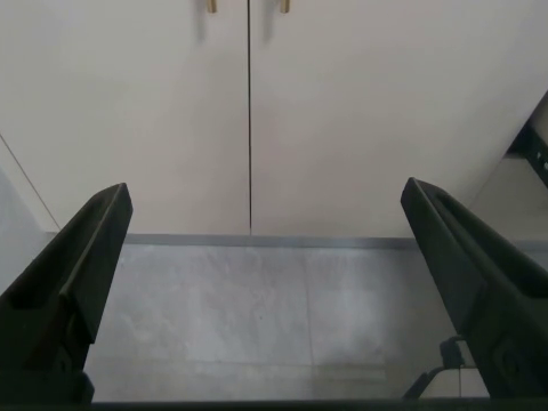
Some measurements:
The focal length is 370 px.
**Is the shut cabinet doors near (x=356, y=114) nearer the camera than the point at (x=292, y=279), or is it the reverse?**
the shut cabinet doors near (x=356, y=114)

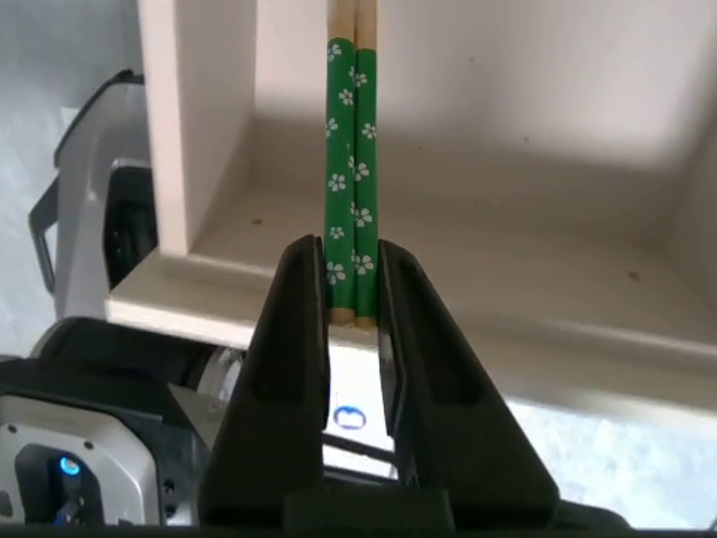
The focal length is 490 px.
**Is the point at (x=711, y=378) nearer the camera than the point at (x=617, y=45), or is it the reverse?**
the point at (x=711, y=378)

